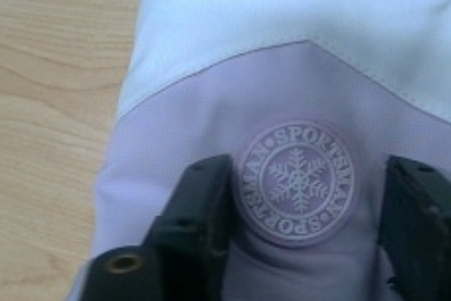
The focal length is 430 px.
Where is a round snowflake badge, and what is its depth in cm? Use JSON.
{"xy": [297, 179], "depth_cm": 9.6}
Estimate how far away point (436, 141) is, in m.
0.101
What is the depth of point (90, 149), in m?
0.142
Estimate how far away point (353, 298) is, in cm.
9.3
